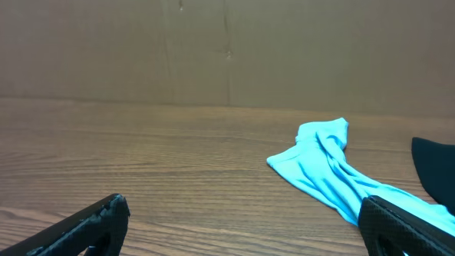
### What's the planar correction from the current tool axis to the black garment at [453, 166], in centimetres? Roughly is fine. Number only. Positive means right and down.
[33, 16]

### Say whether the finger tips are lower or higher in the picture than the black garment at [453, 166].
lower

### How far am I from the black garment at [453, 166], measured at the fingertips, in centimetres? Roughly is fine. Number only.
45

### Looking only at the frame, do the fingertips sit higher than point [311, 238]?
yes

